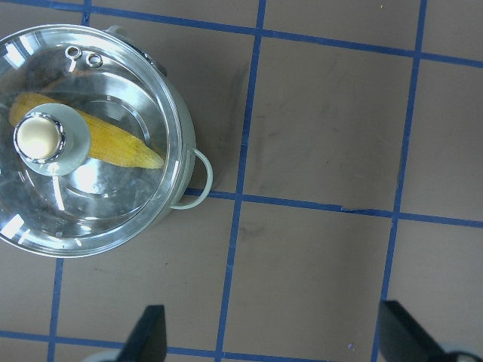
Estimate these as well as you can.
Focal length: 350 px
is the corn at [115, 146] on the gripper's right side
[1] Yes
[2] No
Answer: [2]
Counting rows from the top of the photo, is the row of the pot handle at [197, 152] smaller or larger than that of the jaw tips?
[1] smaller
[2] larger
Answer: [1]
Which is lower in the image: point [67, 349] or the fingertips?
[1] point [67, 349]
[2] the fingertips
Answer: [1]
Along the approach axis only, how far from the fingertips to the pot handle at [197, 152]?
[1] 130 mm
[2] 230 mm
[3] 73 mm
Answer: [2]
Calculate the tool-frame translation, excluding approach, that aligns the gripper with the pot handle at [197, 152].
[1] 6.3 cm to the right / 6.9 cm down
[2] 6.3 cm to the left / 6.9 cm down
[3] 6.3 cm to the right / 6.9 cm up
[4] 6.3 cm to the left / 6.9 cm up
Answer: [4]
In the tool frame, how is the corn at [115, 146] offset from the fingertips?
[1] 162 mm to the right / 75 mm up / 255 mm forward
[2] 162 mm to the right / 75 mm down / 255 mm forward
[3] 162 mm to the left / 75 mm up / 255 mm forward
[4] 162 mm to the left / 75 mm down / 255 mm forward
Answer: [3]
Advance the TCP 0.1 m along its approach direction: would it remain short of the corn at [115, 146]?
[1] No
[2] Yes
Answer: [2]
